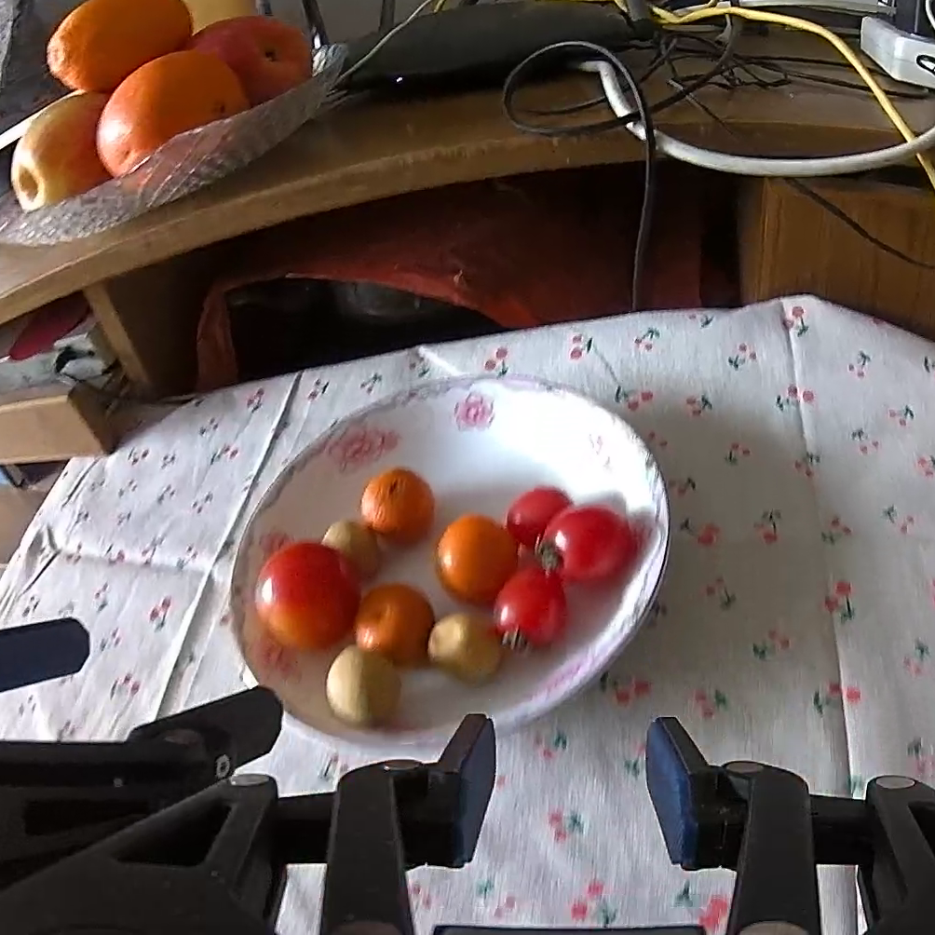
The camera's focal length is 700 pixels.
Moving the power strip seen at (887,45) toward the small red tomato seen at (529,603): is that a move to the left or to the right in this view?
Left.
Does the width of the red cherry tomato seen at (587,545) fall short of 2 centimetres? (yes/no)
No.
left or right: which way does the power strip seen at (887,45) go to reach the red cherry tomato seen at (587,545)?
Left.
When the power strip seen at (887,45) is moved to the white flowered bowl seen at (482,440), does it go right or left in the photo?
Left.
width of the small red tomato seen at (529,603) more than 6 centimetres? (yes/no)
No.
